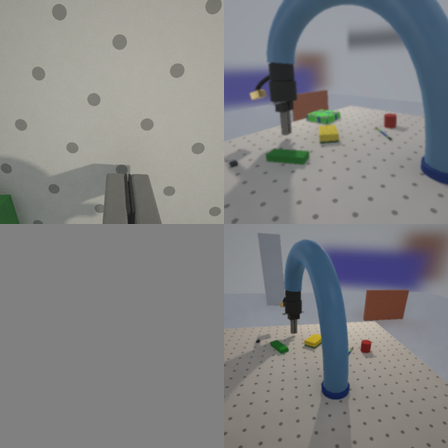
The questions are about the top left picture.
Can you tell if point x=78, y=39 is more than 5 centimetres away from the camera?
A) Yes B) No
A
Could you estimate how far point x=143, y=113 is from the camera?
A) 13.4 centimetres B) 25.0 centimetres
A
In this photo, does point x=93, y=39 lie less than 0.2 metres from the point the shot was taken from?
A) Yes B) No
A
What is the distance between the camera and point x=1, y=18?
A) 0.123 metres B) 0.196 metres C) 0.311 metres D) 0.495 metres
A
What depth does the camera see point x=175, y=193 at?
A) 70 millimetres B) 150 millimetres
B
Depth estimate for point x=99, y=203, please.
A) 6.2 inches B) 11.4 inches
A
